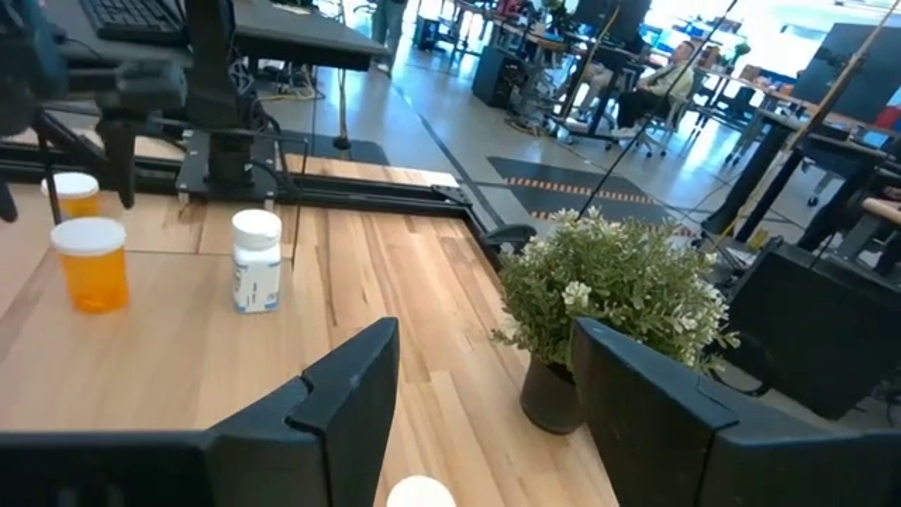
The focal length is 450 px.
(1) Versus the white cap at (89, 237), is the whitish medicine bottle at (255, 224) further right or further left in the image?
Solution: right
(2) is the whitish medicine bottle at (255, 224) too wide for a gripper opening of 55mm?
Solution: no
